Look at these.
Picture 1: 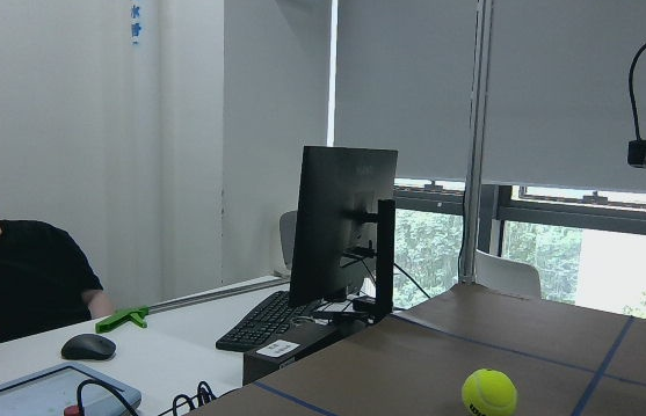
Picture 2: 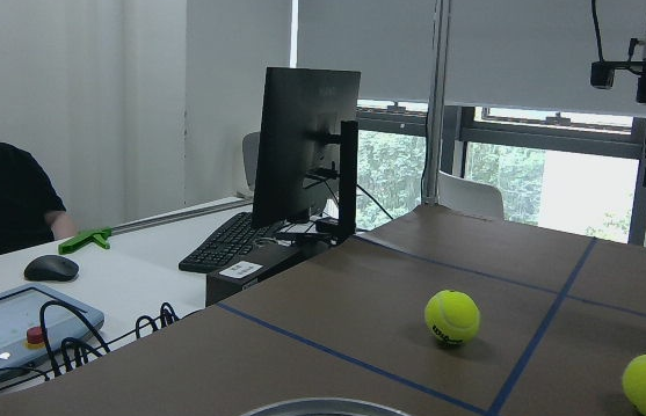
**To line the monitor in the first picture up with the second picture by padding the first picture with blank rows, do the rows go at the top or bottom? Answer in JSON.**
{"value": "bottom"}

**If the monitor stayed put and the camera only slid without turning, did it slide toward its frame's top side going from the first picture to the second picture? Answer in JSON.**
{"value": "no"}

